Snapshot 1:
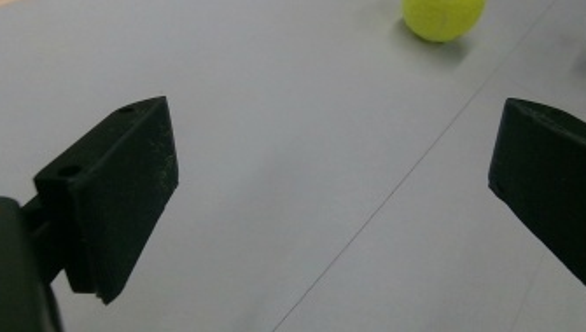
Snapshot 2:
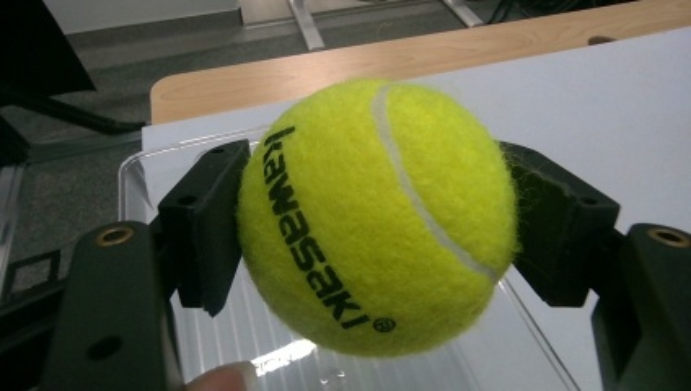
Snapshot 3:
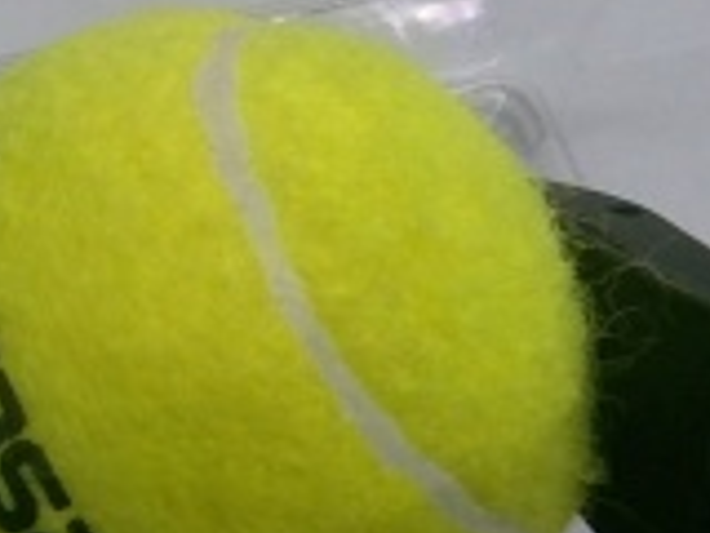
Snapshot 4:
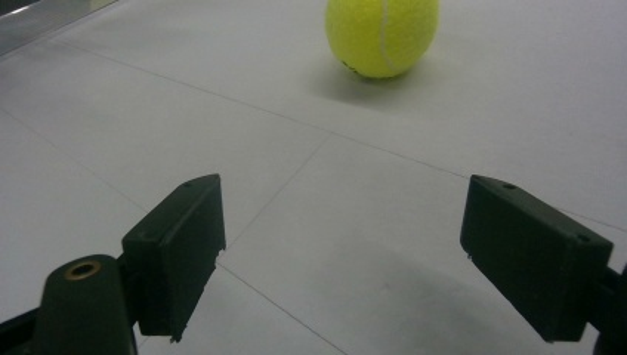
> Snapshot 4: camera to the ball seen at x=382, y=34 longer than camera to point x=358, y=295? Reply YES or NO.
YES
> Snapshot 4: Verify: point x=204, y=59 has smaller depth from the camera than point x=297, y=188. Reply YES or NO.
NO
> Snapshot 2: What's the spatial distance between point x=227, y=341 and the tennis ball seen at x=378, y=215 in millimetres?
Around 170mm, point to point.
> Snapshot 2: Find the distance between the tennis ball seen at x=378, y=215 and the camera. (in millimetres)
71mm, roughly.
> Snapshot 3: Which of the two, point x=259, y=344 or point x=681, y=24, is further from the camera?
Point x=681, y=24 is the more distant one.
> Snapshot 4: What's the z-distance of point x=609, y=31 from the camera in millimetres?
It's 211mm away.
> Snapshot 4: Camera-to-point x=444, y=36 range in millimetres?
It's roughly 238mm from the lens.
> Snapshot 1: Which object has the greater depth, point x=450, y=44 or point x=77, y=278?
The farther one is point x=450, y=44.
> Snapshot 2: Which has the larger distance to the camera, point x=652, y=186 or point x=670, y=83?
Point x=670, y=83, it's more distant.
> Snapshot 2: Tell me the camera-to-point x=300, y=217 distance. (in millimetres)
Maybe 77mm.
